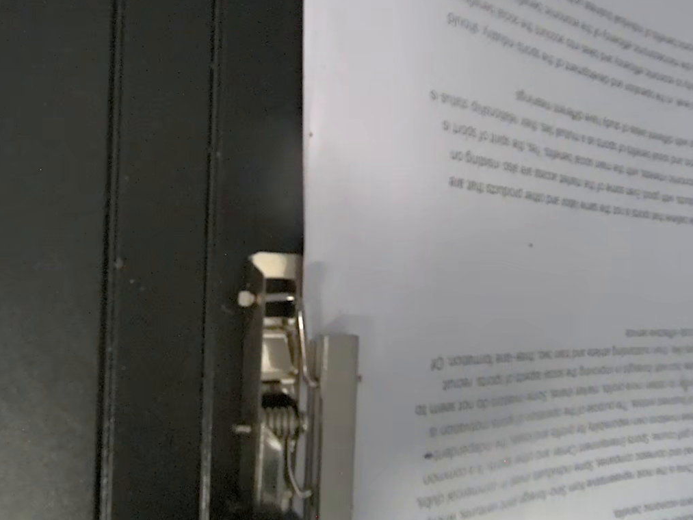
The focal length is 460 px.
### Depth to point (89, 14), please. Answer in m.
About 0.08m.

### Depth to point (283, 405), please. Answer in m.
About 0.10m.

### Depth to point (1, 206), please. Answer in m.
About 0.07m.

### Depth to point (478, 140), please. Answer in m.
About 0.14m.

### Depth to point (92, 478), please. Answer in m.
About 0.08m.

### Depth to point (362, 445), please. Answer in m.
About 0.12m.

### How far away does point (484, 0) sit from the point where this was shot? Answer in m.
About 0.14m.

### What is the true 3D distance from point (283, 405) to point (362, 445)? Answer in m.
About 0.03m.

